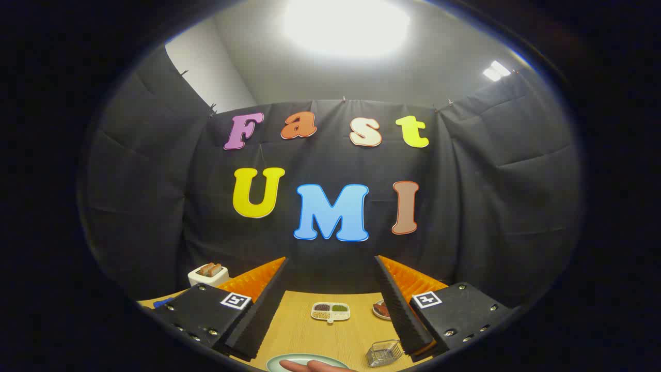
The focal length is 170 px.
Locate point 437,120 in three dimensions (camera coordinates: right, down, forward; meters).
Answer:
(0.645, -0.523, 0.828)

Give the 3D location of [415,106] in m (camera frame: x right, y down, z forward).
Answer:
(0.518, -0.635, 0.859)

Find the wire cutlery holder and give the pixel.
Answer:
[384,353]

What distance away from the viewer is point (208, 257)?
76.6cm

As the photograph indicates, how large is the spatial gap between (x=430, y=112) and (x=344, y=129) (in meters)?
0.60

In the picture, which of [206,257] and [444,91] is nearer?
[206,257]

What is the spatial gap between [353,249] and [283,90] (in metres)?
2.25

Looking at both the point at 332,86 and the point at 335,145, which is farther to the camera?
the point at 332,86

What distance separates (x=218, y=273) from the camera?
0.50 m

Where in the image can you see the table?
(310, 336)

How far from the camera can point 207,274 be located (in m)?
0.46

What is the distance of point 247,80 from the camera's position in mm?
1532

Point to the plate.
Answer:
(301, 359)

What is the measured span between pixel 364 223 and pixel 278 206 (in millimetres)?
427

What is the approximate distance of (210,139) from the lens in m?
0.88

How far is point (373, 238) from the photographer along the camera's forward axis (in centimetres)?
76.1

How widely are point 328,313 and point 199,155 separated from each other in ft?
4.23

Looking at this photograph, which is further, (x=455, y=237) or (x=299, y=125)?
(x=299, y=125)

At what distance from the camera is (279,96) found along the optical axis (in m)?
1.88

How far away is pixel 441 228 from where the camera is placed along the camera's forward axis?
28.55 inches
